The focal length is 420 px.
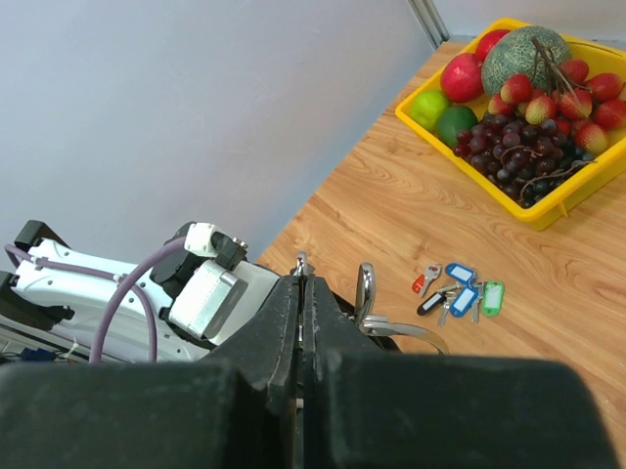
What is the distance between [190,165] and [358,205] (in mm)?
338

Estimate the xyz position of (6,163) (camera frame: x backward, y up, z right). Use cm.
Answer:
(-67.8, 11.8, -51.1)

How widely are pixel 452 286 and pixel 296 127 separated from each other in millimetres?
482

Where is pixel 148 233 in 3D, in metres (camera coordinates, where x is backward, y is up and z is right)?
(-0.831, 0.003, -0.330)

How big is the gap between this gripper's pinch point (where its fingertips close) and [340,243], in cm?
63.4

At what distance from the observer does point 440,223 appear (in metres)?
0.665

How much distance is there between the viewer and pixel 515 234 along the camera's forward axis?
1.900 feet

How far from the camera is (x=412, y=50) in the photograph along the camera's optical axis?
0.944 metres

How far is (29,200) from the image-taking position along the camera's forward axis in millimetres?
715

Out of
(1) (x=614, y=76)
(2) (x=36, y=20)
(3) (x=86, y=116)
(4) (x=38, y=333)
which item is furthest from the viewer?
(4) (x=38, y=333)

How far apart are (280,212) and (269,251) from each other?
10.2 cm

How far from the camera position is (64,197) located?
73.8 cm

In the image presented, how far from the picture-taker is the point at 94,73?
68.5 centimetres

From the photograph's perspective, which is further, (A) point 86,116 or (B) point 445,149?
(A) point 86,116

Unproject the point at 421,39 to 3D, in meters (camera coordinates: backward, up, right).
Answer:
(-0.944, 0.439, 0.243)

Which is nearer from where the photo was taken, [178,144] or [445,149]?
[445,149]

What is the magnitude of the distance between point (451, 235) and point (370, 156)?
28.7cm

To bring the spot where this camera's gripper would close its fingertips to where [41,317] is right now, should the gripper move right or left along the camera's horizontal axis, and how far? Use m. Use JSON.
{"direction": "left", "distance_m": 0.299}

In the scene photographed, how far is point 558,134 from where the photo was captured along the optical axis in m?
0.537

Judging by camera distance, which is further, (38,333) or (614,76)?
(38,333)

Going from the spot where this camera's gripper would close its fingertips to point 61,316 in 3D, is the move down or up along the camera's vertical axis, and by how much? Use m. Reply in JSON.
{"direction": "down", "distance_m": 0.078}

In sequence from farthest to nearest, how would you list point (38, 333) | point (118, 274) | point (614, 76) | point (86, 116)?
1. point (38, 333)
2. point (86, 116)
3. point (614, 76)
4. point (118, 274)

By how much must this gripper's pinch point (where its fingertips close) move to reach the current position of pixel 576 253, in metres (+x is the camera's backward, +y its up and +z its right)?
(-0.368, -0.006, 0.332)

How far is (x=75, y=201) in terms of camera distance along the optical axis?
0.749 metres

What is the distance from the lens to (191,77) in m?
0.758

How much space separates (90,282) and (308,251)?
461mm

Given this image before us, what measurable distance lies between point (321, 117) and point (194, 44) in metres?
0.298
